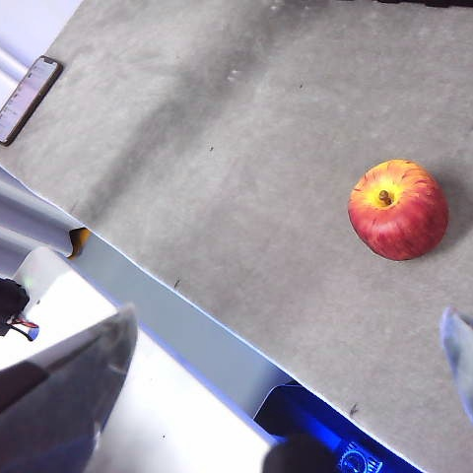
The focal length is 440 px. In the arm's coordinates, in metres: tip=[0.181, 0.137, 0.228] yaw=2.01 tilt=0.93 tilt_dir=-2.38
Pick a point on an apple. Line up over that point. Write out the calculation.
Apple: pixel (398, 210)
Going straight down, the gripper lands at: (413, 410)
Gap right in the picture ≈ 0.015 m, ignoring height (the point only appears left of the landing spot because of the viewpoint)
Gap up in the picture ≈ 0.121 m
Picture right, in the arm's axes = (cos(yaw), sin(yaw)) = (cos(2.01), sin(2.01)) = (-0.425, 0.905)
Picture up, in the arm's axes = (-sin(yaw), cos(yaw)) = (-0.905, -0.425)
Move = gap right * picture right + gap up * picture up = 0.015 * (-0.425, 0.905) + 0.121 * (-0.905, -0.425) = (-0.116, -0.038) m
Goal = tip + move = (0.181, 0.137) + (-0.116, -0.038) = (0.065, 0.099) m
Length of the move = sqrt((-0.116)^2 + (-0.038)^2) = 0.122 m
Lined up before moving (within 0.02 m)? 0.122 >= 0.02, so no
